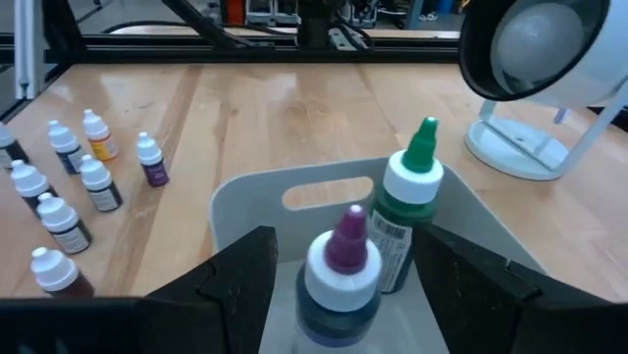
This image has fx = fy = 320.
Q: Measuring horizontal pixel position from the image's left edge, is the green-tipped bottle at 404,205 farther from that edge than the dark food-coloring bottle at 149,151?
A: yes
Q: Which side of the green-tipped bottle at 404,205, left or right, should a spoon go if it must sit between the green-tipped bottle at 404,205 and the white cap at 53,266 in the picture?
A: left
Q: If the true camera distance of the dark food-coloring bottle at 149,151 were mistakenly recorded as the distance of the white cap at 53,266, would the recorded value for the white cap at 53,266 be too high or too low?
A: too high
Q: Which statement about distance from the camera is true: the dark food-coloring bottle at 149,151 is nearer or the green-tipped bottle at 404,205 is nearer?
A: the green-tipped bottle is nearer
Q: To centre the dark food-coloring bottle at 149,151 in view, should the wrist camera pan left or right?
A: left
Q: If a curtain were drawn across the photo starting from the right edge, would the white cap at 53,266 be hidden before the centre is?
A: no
